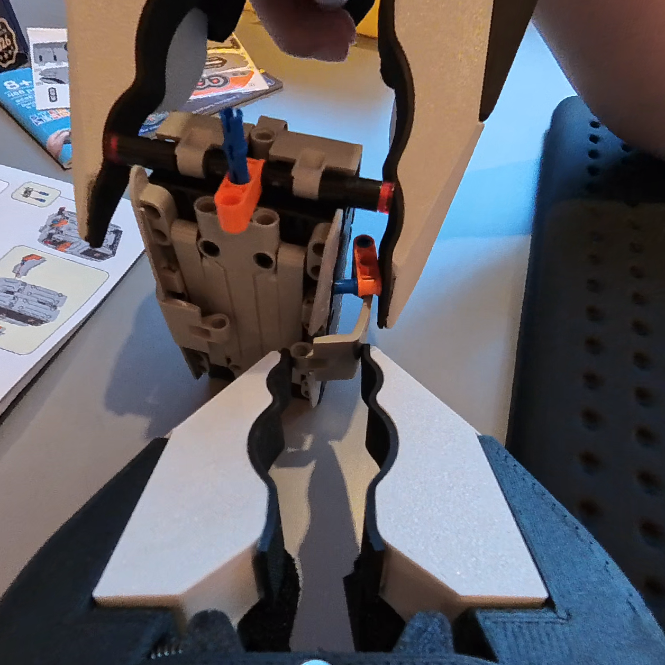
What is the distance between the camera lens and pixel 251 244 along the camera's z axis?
0.127m

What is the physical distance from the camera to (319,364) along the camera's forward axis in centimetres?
14.6

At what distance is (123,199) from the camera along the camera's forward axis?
28.0cm

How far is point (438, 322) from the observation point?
0.241 meters

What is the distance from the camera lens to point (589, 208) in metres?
0.279

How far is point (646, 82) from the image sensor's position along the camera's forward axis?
0.258m

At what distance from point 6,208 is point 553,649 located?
1.082 feet

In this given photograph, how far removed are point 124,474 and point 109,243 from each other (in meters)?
0.209

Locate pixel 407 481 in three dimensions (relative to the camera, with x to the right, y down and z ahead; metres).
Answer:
(0.015, 0.030, 0.079)

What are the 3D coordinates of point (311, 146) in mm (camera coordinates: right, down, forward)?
(-6, -50, 128)

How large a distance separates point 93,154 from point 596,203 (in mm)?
282

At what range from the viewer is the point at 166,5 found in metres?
0.123

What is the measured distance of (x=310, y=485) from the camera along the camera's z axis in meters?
0.177

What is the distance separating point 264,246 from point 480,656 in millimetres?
108

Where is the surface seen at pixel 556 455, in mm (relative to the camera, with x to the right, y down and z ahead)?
(94, 53, 174)

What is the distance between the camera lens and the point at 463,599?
0.058 metres
